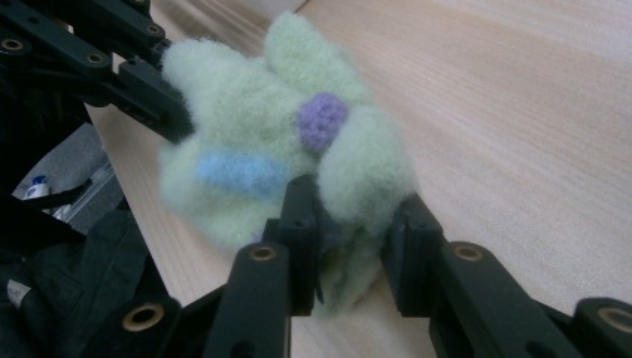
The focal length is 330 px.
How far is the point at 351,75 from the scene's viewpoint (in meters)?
0.102

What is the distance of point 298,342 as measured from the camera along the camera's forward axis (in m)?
0.114

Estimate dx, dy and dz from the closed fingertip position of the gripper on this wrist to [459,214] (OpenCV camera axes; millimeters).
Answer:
(43, 6, 3)

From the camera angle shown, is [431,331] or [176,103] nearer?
[431,331]

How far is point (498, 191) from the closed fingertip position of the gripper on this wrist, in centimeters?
5.6

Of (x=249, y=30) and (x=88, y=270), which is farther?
(x=88, y=270)

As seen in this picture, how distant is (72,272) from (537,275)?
0.358 metres

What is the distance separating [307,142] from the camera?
0.292ft

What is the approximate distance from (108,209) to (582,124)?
138.5 centimetres

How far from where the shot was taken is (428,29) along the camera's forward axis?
0.156 meters

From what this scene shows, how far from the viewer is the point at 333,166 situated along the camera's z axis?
0.085 meters

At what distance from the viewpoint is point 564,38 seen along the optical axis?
0.418ft

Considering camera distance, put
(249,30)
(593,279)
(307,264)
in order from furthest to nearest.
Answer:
(249,30), (593,279), (307,264)

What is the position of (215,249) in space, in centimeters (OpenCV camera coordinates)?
(-4.6, 3.3, 15.0)

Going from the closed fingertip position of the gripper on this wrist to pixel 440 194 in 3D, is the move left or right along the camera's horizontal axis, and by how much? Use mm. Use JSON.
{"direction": "right", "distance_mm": 38}

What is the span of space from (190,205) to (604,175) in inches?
5.19

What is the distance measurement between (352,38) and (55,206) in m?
1.499

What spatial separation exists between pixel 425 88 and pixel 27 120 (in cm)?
22.0

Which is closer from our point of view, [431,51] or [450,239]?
[450,239]

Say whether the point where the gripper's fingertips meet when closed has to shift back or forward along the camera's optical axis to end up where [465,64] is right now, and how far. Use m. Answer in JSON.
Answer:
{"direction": "forward", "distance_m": 0.027}

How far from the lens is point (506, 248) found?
0.345 ft

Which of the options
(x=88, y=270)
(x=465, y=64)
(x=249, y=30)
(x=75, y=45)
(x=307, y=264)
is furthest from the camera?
(x=88, y=270)

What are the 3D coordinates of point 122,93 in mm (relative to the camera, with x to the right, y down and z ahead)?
(-70, -31, 117)

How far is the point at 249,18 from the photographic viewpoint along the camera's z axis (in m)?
0.218

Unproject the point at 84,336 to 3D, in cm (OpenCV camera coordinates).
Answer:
(-17.3, 11.8, 24.0)

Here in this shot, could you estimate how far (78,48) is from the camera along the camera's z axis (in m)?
0.119

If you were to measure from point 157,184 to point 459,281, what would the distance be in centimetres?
17.2
